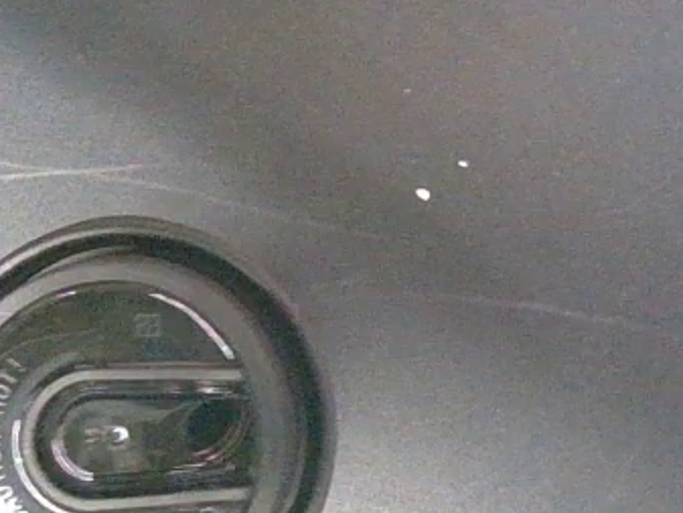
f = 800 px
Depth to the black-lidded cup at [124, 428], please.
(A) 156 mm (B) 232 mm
A
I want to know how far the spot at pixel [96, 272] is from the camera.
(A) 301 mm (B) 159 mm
B
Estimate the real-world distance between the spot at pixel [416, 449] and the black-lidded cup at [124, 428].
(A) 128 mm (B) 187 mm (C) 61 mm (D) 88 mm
A
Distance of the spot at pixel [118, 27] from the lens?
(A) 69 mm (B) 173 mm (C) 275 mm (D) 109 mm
C
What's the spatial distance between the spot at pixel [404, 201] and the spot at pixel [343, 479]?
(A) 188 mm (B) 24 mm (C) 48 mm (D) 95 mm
D
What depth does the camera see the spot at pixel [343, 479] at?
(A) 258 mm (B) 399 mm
A
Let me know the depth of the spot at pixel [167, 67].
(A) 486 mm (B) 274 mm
B
